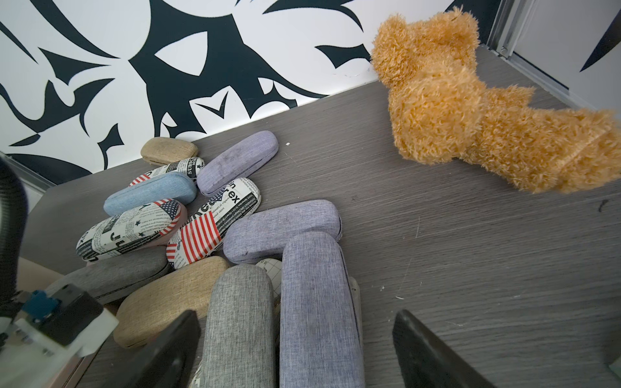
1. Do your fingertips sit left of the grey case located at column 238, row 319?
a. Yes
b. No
b. No
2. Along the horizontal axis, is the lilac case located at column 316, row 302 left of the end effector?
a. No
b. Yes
a. No
